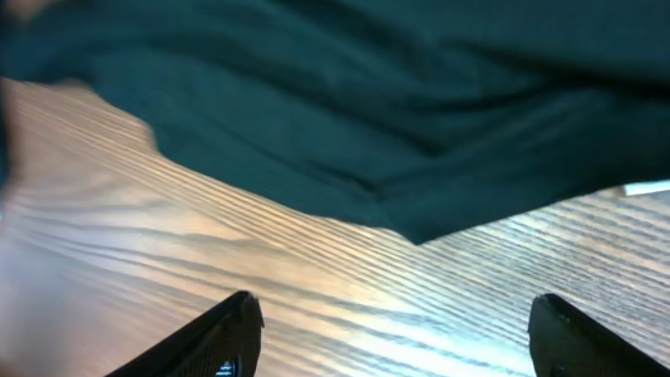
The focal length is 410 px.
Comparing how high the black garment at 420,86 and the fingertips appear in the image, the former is higher.
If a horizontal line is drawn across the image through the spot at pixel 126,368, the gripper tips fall above it.
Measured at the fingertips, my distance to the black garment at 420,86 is 9.8 cm.
